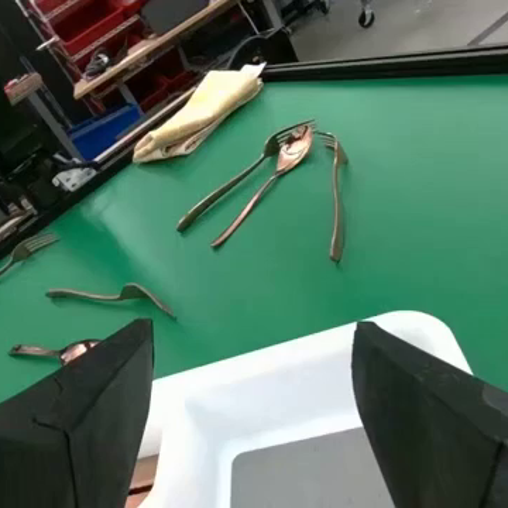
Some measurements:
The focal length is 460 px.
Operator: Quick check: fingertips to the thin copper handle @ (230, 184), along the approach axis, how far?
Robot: 36.8 cm
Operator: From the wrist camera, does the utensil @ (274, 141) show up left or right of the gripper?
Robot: right
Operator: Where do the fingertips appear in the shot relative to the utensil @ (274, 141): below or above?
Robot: below
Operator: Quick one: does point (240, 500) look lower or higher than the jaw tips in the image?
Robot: lower
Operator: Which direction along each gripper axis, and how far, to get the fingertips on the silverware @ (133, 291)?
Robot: left: 7.8 cm, down: 11.4 cm, forward: 26.9 cm
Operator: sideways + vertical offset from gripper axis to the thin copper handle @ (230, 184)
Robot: right: 1.0 cm, down: 3.9 cm
